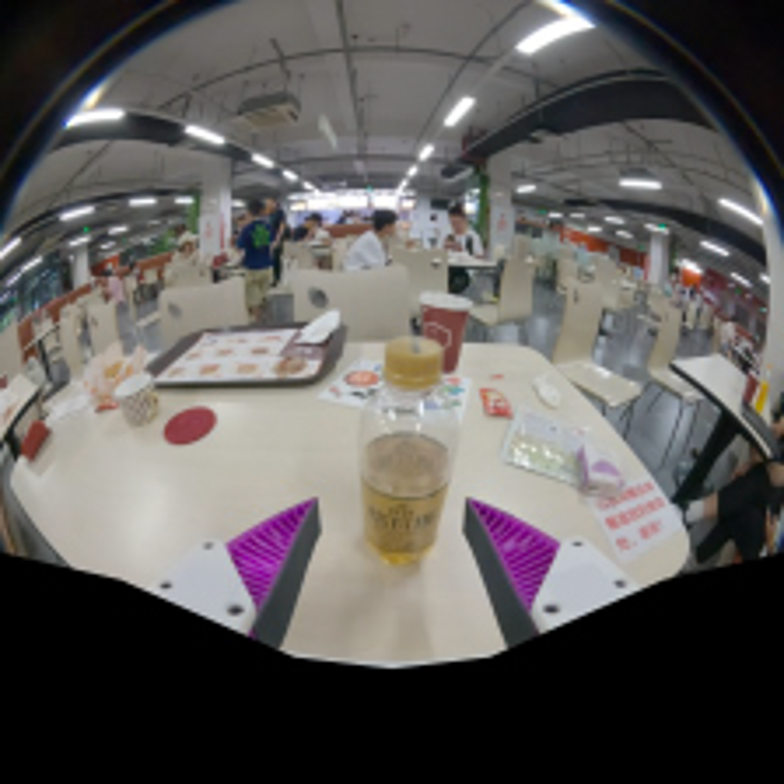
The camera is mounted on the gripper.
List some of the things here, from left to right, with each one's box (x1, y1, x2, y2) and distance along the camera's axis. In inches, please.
- brown serving tray: [147, 322, 346, 392]; 20.7 in
- beige chair: [158, 276, 248, 350]; 31.2 in
- red round coaster: [164, 406, 217, 444]; 14.9 in
- beige chair: [294, 266, 410, 343]; 34.7 in
- crumpled white napkin: [294, 312, 340, 343]; 24.8 in
- plastic bottle: [360, 336, 458, 564]; 6.1 in
- beige chair: [392, 245, 448, 318]; 66.8 in
- red paper cup: [420, 294, 472, 374]; 18.6 in
- beige chair: [469, 256, 536, 329]; 68.2 in
- red sauce packet: [480, 388, 514, 420]; 17.5 in
- clear plastic packet: [500, 406, 588, 486]; 14.3 in
- beige chair: [553, 280, 640, 427]; 48.1 in

